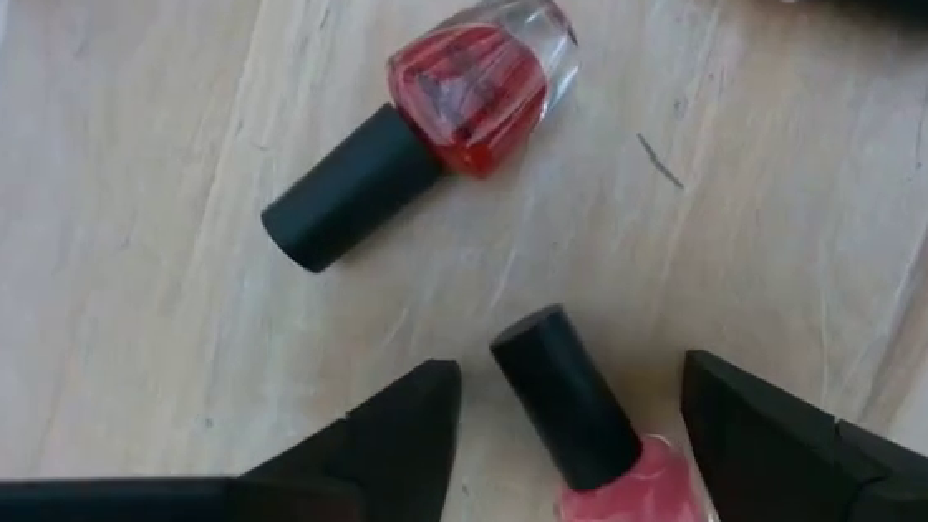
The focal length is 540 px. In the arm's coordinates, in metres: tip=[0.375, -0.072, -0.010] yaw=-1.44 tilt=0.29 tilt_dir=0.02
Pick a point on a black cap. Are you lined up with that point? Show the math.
Black cap: pixel (564, 393)
Going straight down, the gripper lands at: (569, 369)
Gap right in the image ≈ -0.002 m
Gap up in the image ≈ -0.001 m
Image right, in the arm's axes = (cos(yaw), sin(yaw)) = (cos(-1.44), sin(-1.44)) = (0.130, -0.991)
Image up, in the arm's axes = (-sin(yaw), cos(yaw)) = (0.991, 0.130)
Move = gap right × image right + gap up × image up = -0.002 × (0.130, -0.991) + (-0.001) × (0.991, 0.130) = (-0.001, 0.002) m
New position = tip + move = (0.375, -0.072) + (-0.001, 0.002) = (0.374, -0.070) m
Distance to move = √((-0.001)² + 0.002²) = 0.002 m
Lined up (within 0.02 m)? 0.002 < 0.02, so yes
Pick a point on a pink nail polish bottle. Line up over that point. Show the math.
Pink nail polish bottle: pixel (632, 511)
Going straight down, the gripper lands at: (569, 369)
Gap right in the image ≈ 0.010 m
Gap up in the image ≈ -0.023 m
Image right, in the arm's axes = (cos(yaw), sin(yaw)) = (cos(-1.44), sin(-1.44)) = (0.130, -0.991)
Image up, in the arm's axes = (-sin(yaw), cos(yaw)) = (0.991, 0.130)
Move = gap right × image right + gap up × image up = 0.010 × (0.130, -0.991) + (-0.023) × (0.991, 0.130) = (-0.021, -0.013) m
New position = tip + move = (0.375, -0.072) + (-0.021, -0.013) = (0.354, -0.085) m
Distance to move = √((-0.021)² + (-0.013)²) = 0.025 m
Already lined up (within 0.02 m)? 0.025 ≥ 0.02, so no
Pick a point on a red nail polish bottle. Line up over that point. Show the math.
Red nail polish bottle: pixel (458, 105)
Going straight down, the gripper lands at: (569, 369)
Gap right in the image ≈ -0.021 m
Gap up in the image ≈ 0.050 m
Image right, in the arm's axes = (cos(yaw), sin(yaw)) = (cos(-1.44), sin(-1.44)) = (0.130, -0.991)
Image up, in the arm's axes = (-sin(yaw), cos(yaw)) = (0.991, 0.130)
Move = gap right × image right + gap up × image up = -0.021 × (0.130, -0.991) + 0.050 × (0.991, 0.130) = (0.047, 0.027) m
New position = tip + move = (0.375, -0.072) + (0.047, 0.027) = (0.422, -0.045) m
Distance to move = √(0.047² + 0.027²) = 0.054 m
Already lined up (within 0.02 m)? 0.054 ≥ 0.02, so no
